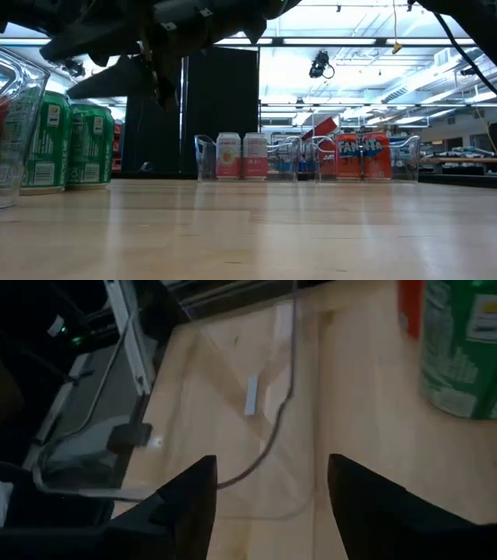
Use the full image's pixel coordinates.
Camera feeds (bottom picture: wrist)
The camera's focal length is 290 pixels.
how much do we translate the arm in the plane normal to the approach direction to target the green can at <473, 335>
right 9.7 cm, then up 4.4 cm
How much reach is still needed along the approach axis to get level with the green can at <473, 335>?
4.1 cm
